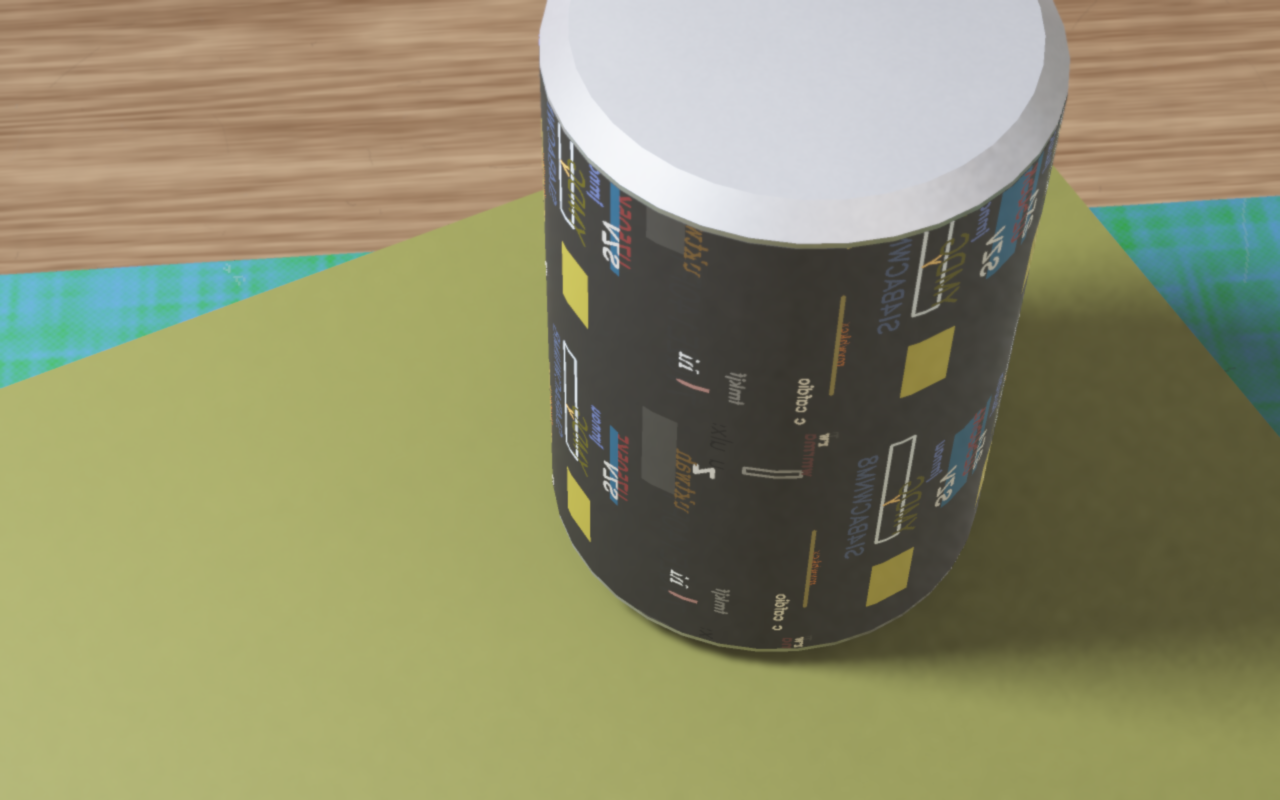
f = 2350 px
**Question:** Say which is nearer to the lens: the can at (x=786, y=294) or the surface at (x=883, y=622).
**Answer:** can at (x=786, y=294)

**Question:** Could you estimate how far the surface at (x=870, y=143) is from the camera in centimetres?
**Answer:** 31.1

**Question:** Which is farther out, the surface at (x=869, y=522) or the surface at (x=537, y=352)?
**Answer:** surface at (x=537, y=352)

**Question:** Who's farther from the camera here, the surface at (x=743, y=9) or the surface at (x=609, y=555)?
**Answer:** surface at (x=609, y=555)

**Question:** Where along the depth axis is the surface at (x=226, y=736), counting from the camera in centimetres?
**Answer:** 38.1

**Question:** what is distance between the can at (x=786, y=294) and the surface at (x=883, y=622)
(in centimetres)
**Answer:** 9.3

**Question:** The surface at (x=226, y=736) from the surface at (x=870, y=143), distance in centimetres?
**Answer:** 14.9

